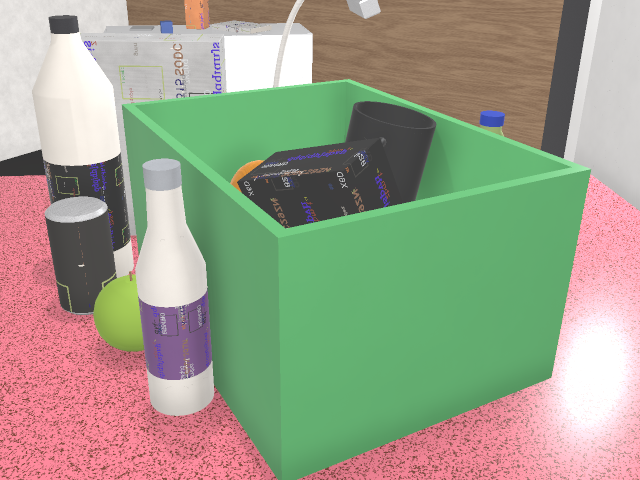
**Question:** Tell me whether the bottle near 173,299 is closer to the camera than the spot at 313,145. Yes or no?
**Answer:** yes

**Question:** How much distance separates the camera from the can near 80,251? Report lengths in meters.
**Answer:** 0.743

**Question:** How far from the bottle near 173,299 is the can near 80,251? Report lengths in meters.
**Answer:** 0.221

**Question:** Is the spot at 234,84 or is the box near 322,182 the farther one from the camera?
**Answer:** spot at 234,84

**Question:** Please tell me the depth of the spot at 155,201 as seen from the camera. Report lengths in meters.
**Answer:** 0.553

